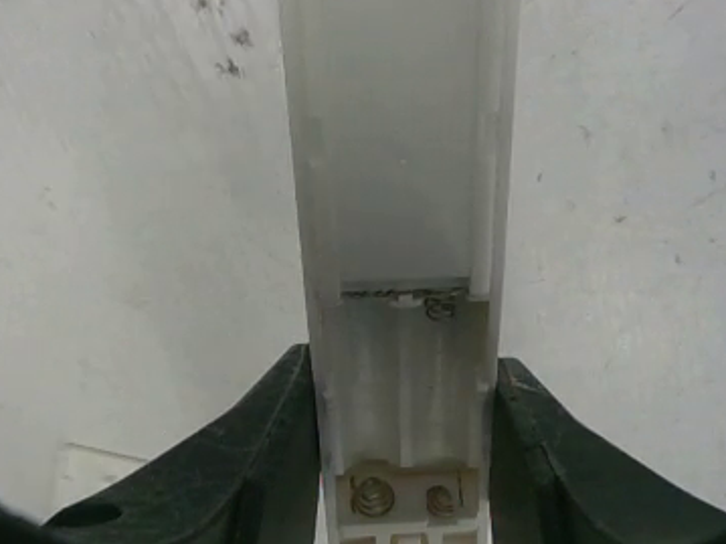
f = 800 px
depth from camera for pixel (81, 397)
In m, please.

0.226

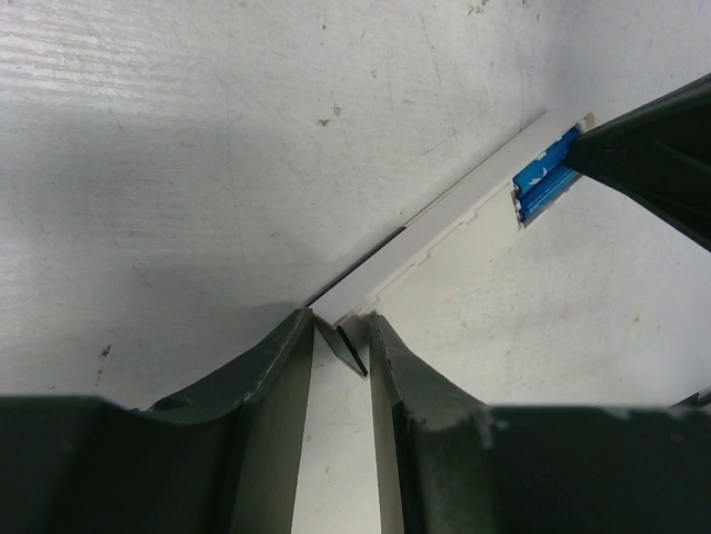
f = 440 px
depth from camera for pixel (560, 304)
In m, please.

0.256

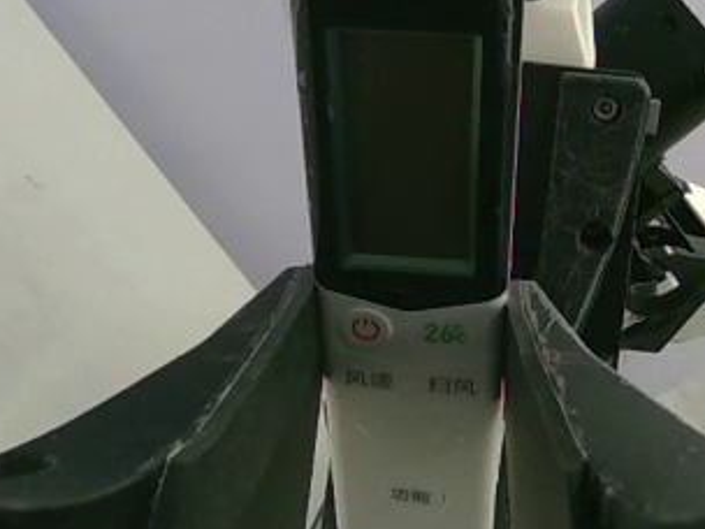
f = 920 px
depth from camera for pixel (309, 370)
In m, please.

0.101

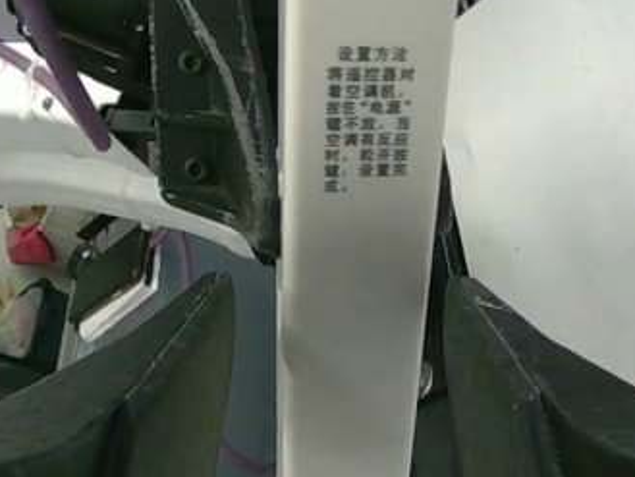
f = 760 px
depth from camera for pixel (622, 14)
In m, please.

0.515

